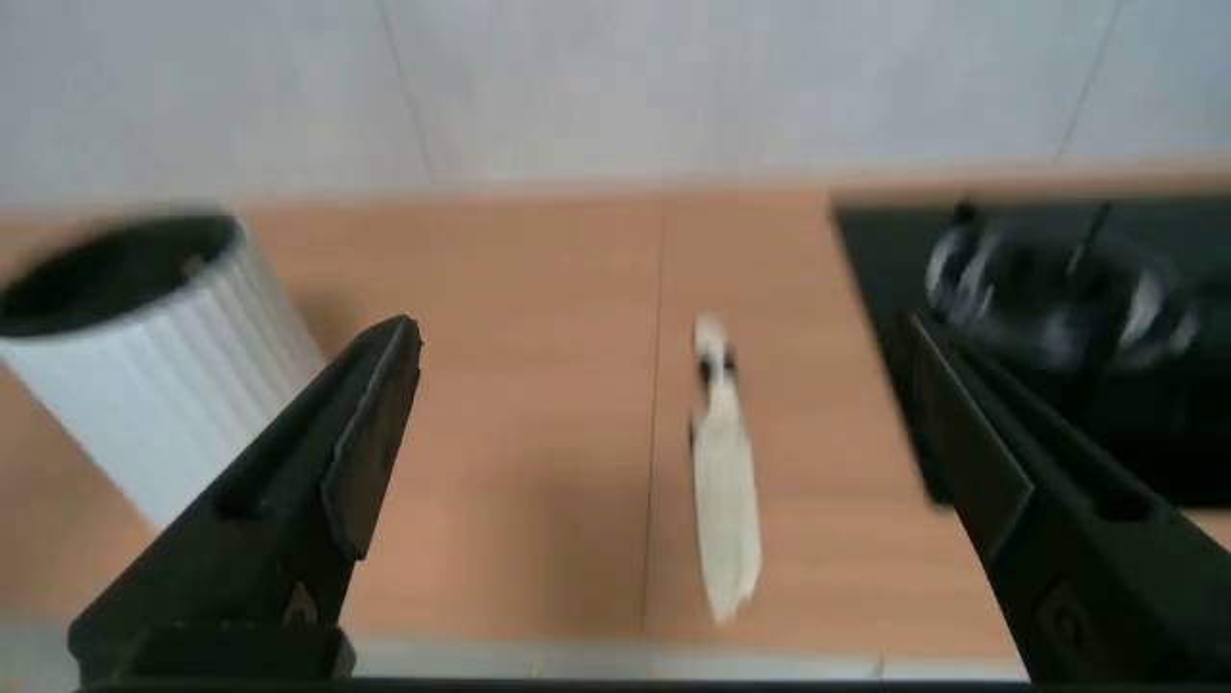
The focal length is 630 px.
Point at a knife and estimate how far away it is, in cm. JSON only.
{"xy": [722, 480], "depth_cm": 45.0}
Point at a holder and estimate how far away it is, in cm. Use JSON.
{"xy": [143, 366], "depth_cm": 32.9}
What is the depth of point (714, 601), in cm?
39.3
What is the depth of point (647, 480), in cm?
47.2
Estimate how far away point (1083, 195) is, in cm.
71.2
